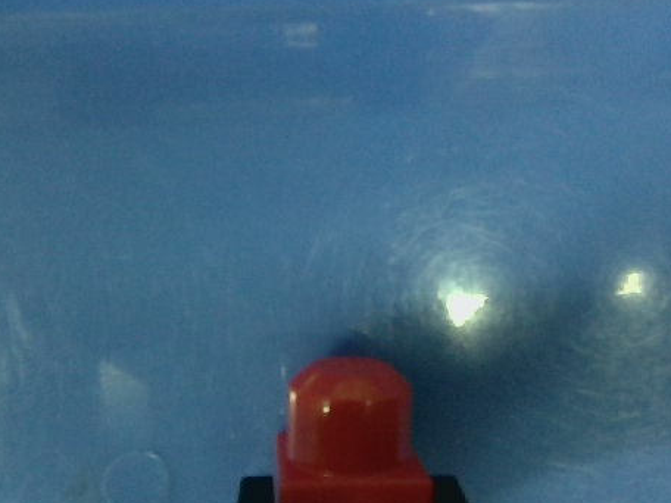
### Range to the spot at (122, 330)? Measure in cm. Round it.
16 centimeters

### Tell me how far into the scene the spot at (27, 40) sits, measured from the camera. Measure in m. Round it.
0.15 meters

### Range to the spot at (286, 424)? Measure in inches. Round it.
7 inches

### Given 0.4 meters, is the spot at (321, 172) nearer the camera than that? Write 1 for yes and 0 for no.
1

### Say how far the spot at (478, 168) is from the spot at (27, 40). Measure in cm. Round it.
11 centimeters

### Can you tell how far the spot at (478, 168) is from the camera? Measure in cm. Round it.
17 centimeters

